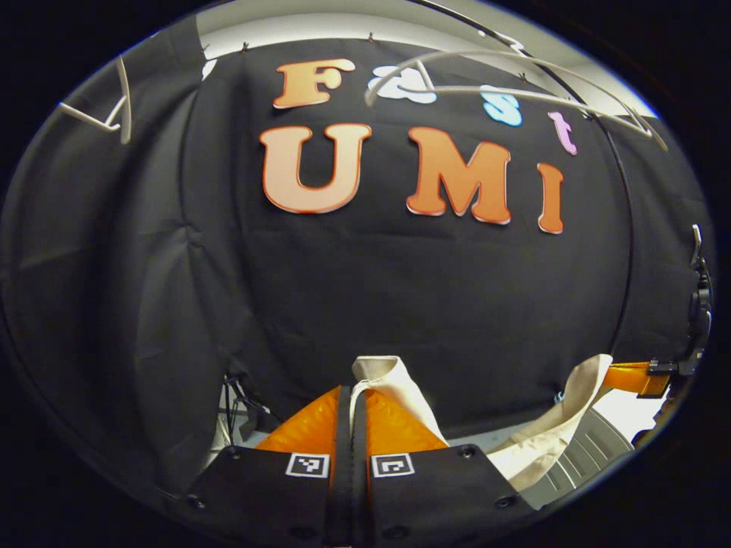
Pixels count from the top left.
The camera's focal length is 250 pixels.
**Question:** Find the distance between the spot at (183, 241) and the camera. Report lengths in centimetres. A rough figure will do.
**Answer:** 56

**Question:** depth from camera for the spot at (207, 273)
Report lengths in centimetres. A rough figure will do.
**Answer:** 64

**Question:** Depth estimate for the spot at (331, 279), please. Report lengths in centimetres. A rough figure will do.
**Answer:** 71

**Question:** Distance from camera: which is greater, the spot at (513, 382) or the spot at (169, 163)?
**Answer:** spot at (513, 382)

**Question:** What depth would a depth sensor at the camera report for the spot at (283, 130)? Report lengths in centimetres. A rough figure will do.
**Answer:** 57

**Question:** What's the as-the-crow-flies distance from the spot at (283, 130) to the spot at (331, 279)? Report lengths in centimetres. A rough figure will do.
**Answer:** 53

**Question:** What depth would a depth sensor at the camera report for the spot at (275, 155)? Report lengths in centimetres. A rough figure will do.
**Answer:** 59

